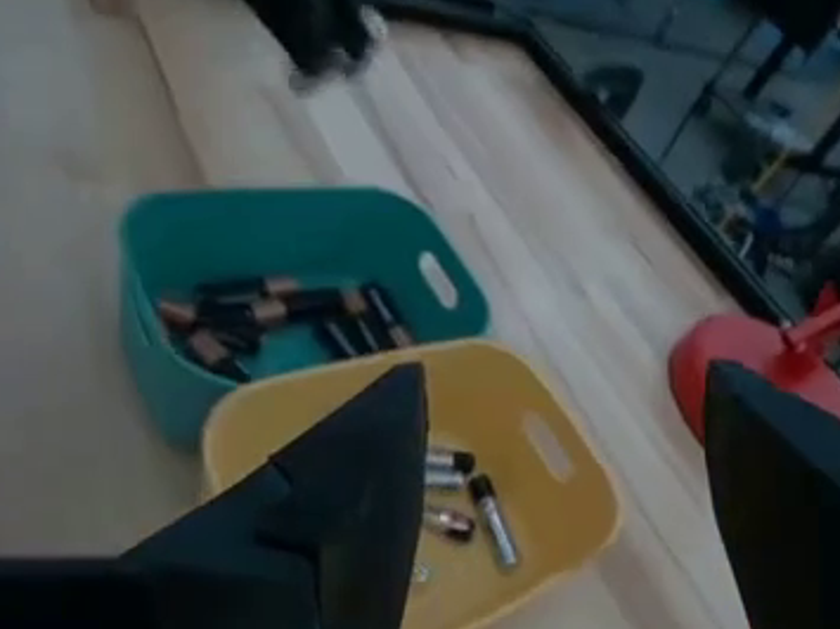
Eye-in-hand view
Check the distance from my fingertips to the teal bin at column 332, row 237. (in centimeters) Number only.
30.1

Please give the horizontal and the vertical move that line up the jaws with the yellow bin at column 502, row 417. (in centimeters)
0.3 left; 13.6 down

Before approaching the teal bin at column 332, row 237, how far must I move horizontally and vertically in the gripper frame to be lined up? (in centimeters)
9.0 left; 7.5 down

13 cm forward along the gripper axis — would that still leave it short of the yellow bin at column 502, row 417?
yes

